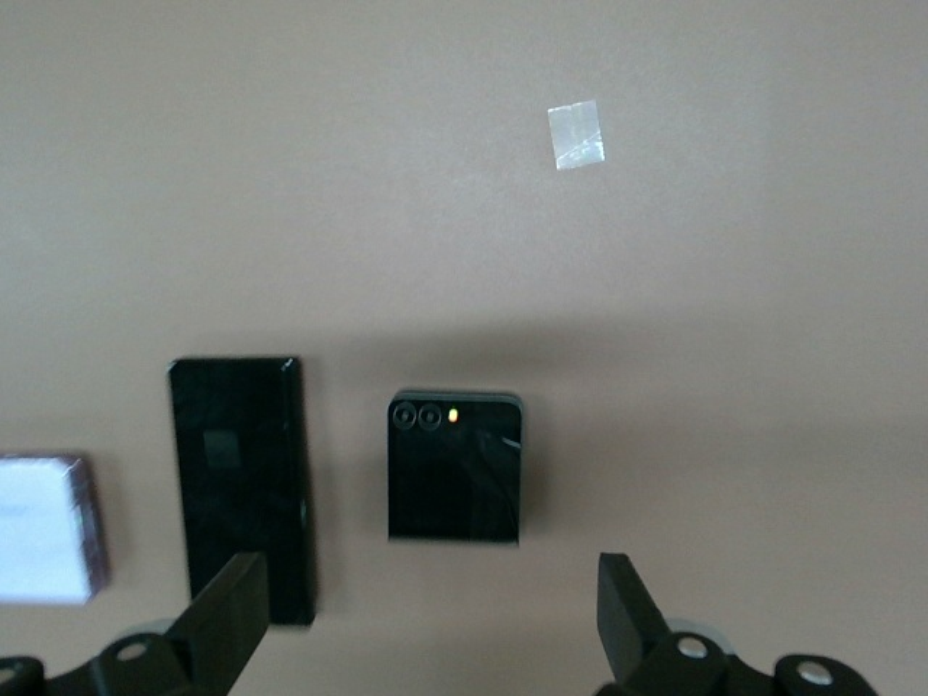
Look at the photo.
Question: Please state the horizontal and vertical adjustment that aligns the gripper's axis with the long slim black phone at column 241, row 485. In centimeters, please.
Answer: The sideways and vertical offset from the gripper's axis to the long slim black phone at column 241, row 485 is 11.7 centimeters left and 2.4 centimeters down.

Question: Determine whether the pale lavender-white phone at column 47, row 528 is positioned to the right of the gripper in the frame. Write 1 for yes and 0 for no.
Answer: 0

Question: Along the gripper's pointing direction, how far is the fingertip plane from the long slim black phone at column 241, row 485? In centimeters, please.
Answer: Something like 14.7 centimeters.

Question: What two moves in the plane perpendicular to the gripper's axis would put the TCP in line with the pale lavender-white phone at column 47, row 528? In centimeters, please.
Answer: The alignment correction needed for the pale lavender-white phone at column 47, row 528 in gripper coordinates is 23.1 centimeters left and 5.1 centimeters down.

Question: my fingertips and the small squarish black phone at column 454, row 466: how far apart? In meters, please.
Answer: The fingertips are 0.129 meters from the small squarish black phone at column 454, row 466.

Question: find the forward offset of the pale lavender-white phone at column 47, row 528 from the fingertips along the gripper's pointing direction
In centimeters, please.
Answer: That'd be 15.1 centimeters.

